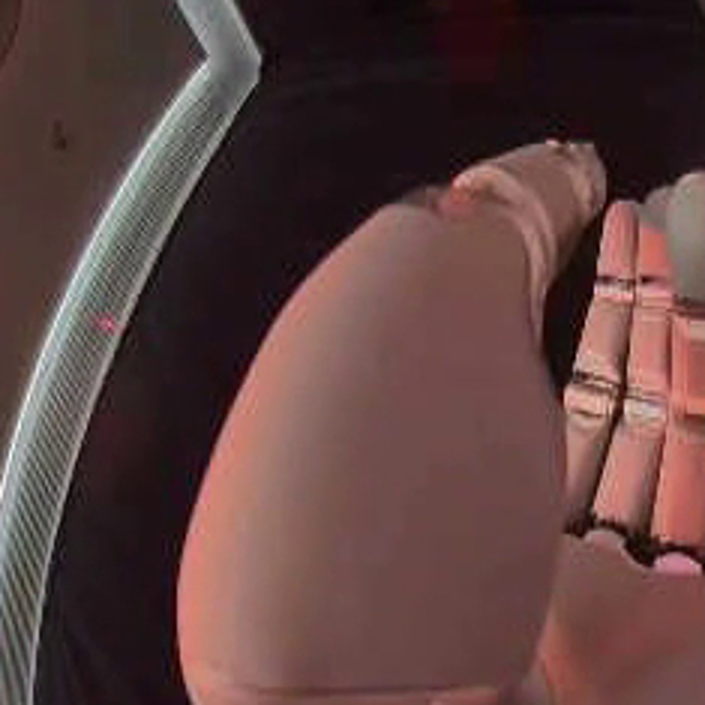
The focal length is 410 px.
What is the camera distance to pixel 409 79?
3.323ft

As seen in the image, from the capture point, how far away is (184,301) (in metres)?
1.221

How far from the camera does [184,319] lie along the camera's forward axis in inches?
46.79

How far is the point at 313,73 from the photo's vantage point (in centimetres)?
132.6

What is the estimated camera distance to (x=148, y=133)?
4.584 ft

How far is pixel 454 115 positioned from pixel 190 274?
0.863m

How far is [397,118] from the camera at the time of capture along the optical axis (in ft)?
3.198

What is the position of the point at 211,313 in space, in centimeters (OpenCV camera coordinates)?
(-38.6, -7.6, 111.9)

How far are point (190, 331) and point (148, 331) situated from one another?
0.240 meters

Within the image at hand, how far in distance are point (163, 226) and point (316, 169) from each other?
65.4 centimetres

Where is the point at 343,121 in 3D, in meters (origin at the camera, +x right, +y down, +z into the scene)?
(-0.049, -0.513, 1.101)

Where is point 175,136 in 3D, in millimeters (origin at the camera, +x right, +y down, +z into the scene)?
(-694, -598, 1427)

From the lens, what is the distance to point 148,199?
54.21 inches

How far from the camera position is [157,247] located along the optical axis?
1388 millimetres

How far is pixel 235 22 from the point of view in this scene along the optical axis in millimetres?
1558
